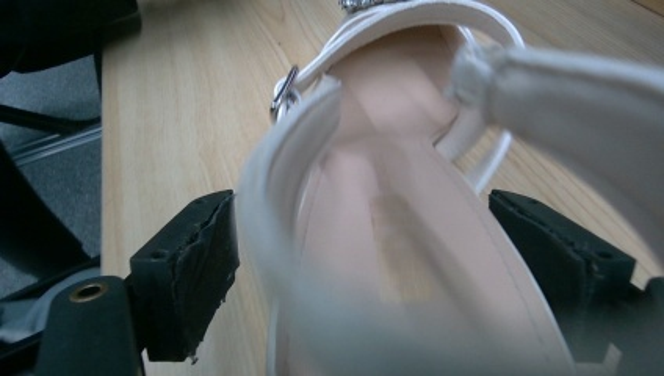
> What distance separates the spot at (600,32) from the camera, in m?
I'd say 0.196 metres.
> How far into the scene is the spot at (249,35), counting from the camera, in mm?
234 millimetres, roughly.
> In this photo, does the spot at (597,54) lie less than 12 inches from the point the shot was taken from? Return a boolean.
True
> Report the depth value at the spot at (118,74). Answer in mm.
I'd say 223 millimetres.
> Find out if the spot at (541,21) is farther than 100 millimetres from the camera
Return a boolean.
True
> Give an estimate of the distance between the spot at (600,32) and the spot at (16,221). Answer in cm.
Looks like 47.0 centimetres.
